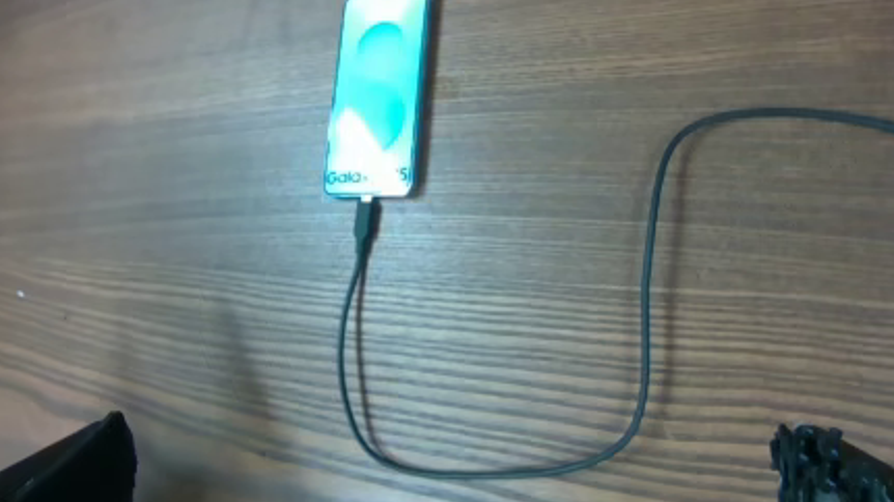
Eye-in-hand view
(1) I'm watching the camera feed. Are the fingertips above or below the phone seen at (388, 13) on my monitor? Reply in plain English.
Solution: In the frame, the fingertips are below the phone seen at (388, 13).
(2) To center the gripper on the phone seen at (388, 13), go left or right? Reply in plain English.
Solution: For the phone seen at (388, 13), it's left.
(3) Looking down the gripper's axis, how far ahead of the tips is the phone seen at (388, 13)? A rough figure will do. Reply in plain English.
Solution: Around 40 centimetres to go.
